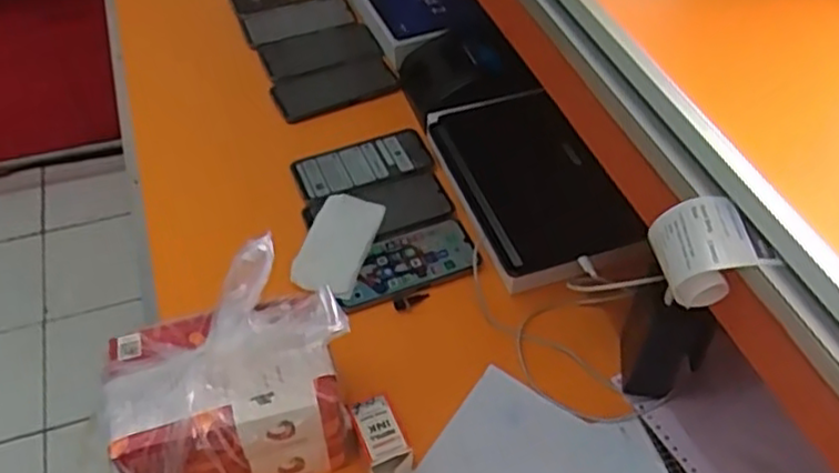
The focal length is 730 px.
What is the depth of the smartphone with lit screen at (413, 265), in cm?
81.0
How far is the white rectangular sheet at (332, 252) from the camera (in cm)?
81.5
